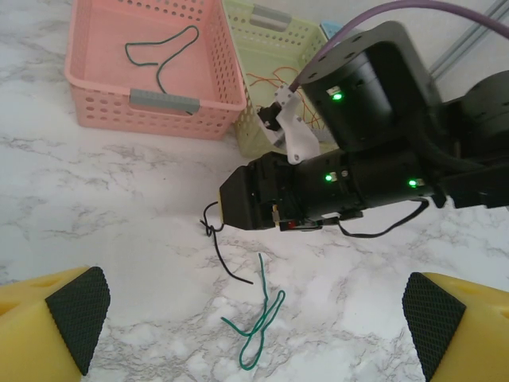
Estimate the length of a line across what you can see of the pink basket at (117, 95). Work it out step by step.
True span: about 21.7 cm
Edge pixels: (65, 69), (238, 69)
Apparent span = 238 - 65 = 173 px
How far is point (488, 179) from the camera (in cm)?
17.2
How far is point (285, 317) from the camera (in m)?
0.37
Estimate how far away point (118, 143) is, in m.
0.40
